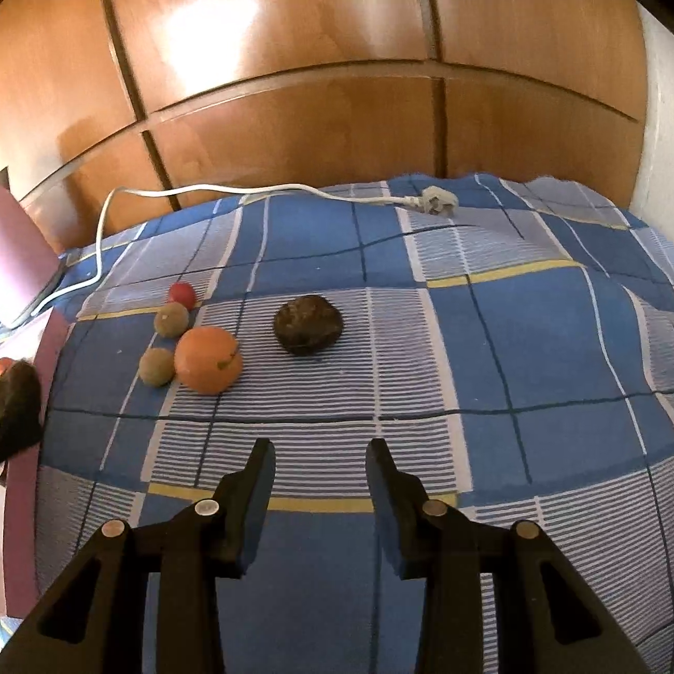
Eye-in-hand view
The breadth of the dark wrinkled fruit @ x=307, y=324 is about 0.040m.
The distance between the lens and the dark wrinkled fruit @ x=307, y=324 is 0.186m.
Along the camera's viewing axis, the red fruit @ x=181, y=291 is 0.237m out.
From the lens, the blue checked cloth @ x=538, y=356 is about 0.167m away.
